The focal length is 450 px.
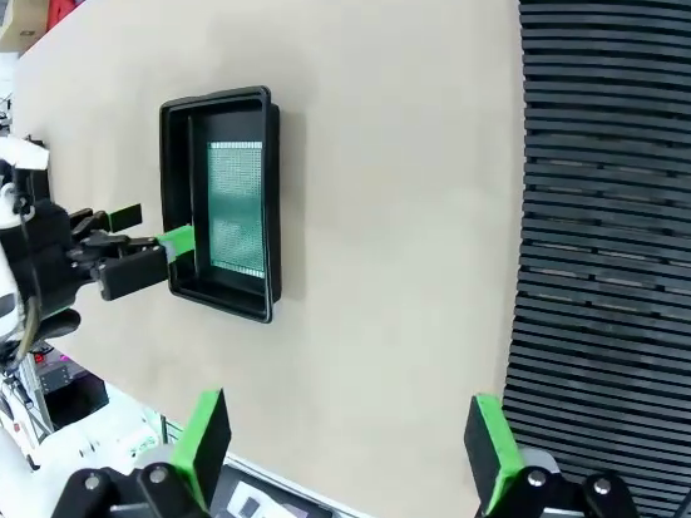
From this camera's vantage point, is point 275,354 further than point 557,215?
Yes

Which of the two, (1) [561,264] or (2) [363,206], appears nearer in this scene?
(1) [561,264]

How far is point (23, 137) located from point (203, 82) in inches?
22.59

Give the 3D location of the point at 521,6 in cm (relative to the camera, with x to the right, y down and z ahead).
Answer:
(10.1, -14.6, 21.7)

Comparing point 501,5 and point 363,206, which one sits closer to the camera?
point 501,5

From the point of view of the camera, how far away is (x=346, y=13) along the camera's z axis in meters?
0.30

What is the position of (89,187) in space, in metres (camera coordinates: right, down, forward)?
(-0.354, -0.103, 0.548)

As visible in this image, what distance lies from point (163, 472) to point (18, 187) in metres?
0.27

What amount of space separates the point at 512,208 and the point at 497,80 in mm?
82

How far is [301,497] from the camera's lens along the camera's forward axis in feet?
2.13

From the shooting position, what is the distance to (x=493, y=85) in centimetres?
25.9

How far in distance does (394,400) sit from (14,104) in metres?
0.90

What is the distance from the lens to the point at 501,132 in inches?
10.35

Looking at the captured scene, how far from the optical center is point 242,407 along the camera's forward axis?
458 mm

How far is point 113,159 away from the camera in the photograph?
0.50 m

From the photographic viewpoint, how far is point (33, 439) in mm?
1568

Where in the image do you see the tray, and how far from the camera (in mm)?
(274, 205), 354 mm

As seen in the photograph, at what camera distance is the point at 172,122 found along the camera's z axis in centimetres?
39.1
